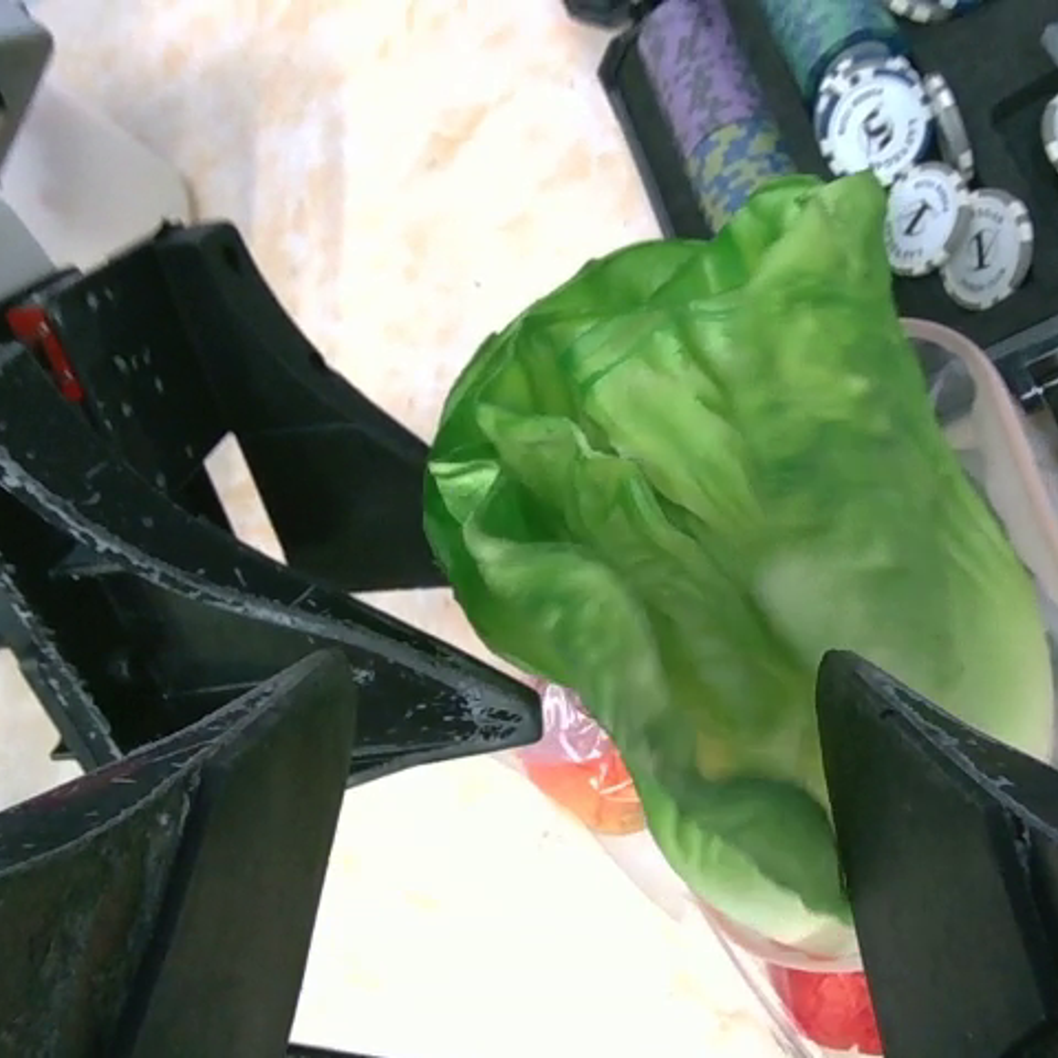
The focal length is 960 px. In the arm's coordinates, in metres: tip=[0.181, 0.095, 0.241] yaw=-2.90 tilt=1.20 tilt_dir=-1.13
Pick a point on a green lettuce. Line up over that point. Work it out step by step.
Green lettuce: at (708, 516)
Going straight down, the gripper lands at: (613, 675)
Offset right in the picture ≈ 0.015 m
Offset up in the picture ≈ 0.027 m
Picture right, in the arm's axes = (cos(yaw), sin(yaw)) = (cos(-2.90), sin(-2.90)) = (-0.971, -0.239)
Picture up, in the arm's axes = (-sin(yaw), cos(yaw)) = (0.239, -0.971)
Move = offset right × picture right + offset up × picture up = 0.015 × (-0.971, -0.239) + 0.027 × (0.239, -0.971) = (-0.008, -0.030) m
Target = tip + move = (0.181, 0.095) + (-0.008, -0.030) = (0.173, 0.065) m
Length of the move = √((-0.008)² + (-0.030)²) = 0.031 m
Lined up before moving (within 0.02 m)? 0.031 ≥ 0.02, so no
